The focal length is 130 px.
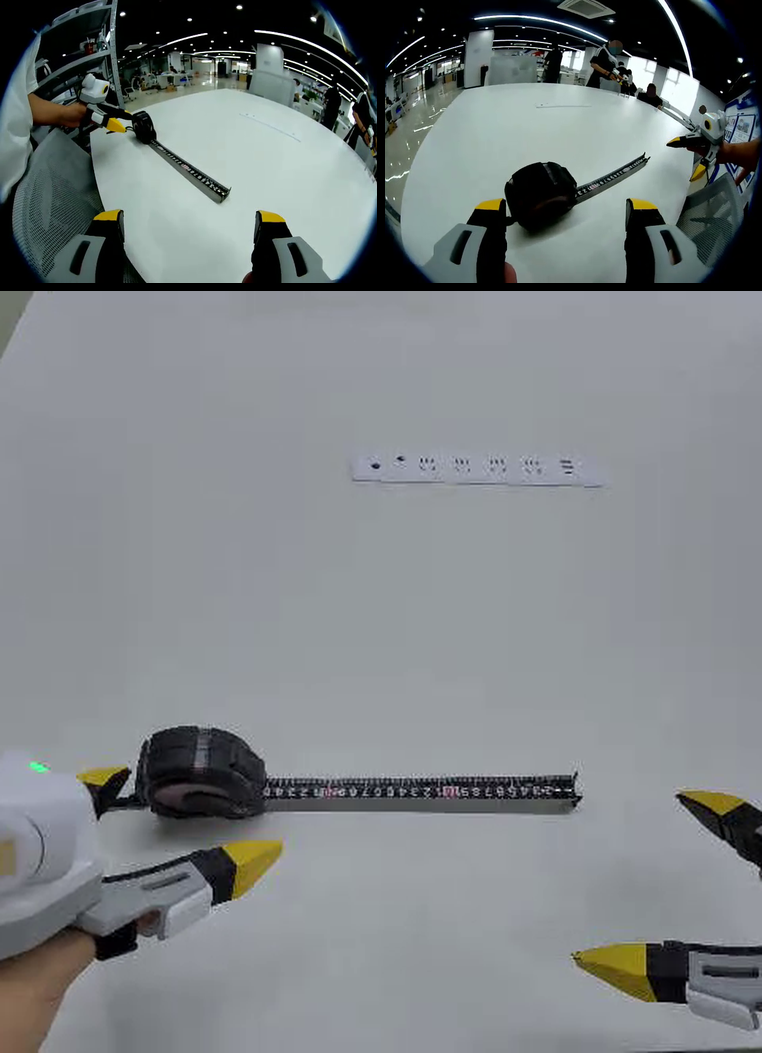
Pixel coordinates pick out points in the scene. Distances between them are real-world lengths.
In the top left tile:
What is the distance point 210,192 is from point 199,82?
17.645 feet

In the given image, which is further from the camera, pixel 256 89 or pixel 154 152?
pixel 256 89

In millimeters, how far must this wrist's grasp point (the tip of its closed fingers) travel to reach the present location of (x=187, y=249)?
74

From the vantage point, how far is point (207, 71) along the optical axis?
512.9 centimetres

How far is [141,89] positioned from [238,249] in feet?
18.321

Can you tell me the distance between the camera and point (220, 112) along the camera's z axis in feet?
1.651

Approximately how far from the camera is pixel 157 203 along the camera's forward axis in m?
0.191

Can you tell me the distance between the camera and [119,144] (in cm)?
36.3

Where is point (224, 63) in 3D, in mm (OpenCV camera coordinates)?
(1608, -4126, 4788)

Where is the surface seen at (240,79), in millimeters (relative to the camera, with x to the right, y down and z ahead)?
(2287, -3182, 4735)

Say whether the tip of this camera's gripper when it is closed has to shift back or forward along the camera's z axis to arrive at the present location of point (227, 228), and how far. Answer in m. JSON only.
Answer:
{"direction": "forward", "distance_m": 0.027}

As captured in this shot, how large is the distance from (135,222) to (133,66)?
6262mm

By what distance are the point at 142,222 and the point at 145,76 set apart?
18.801ft

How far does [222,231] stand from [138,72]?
20.119ft

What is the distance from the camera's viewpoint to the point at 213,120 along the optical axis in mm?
439

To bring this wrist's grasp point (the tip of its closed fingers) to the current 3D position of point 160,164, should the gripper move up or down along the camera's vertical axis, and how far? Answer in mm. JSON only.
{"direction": "up", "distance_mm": 28}

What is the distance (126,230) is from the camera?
147 mm

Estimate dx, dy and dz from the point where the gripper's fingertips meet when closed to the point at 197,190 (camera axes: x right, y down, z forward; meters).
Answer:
(0.008, 0.010, 0.086)

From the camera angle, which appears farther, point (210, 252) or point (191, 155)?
point (191, 155)

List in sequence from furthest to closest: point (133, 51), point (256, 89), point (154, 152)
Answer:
1. point (133, 51)
2. point (256, 89)
3. point (154, 152)

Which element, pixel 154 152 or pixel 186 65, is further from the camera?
pixel 186 65

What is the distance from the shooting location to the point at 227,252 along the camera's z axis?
0.397 feet

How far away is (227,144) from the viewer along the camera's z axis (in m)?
0.318

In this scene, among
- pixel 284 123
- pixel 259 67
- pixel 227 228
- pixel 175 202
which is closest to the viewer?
pixel 227 228

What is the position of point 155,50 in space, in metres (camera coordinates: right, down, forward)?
(-1.660, -4.665, 4.332)

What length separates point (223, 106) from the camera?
0.562 metres

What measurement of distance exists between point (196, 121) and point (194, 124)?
0.081 ft
